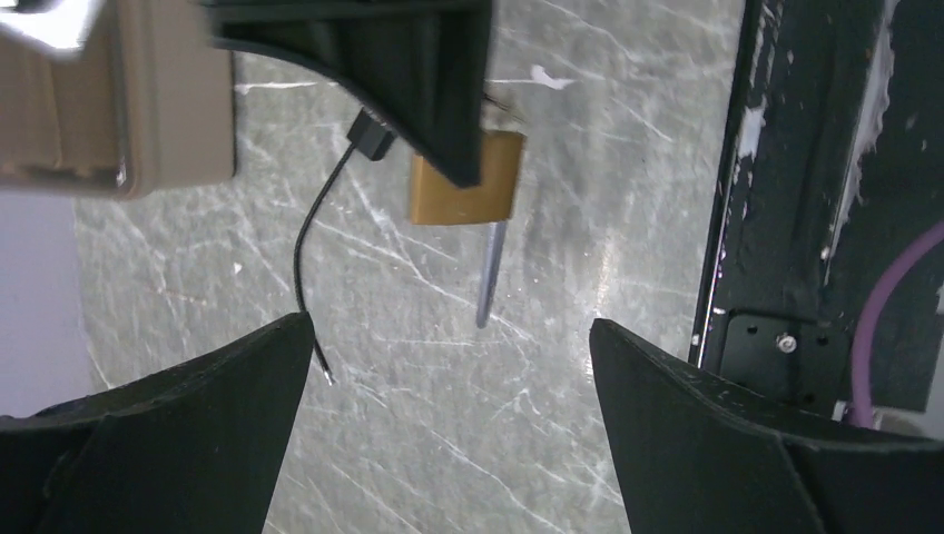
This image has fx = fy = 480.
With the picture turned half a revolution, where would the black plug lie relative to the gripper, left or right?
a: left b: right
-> b
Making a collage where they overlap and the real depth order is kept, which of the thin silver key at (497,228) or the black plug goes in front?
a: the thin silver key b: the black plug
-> a
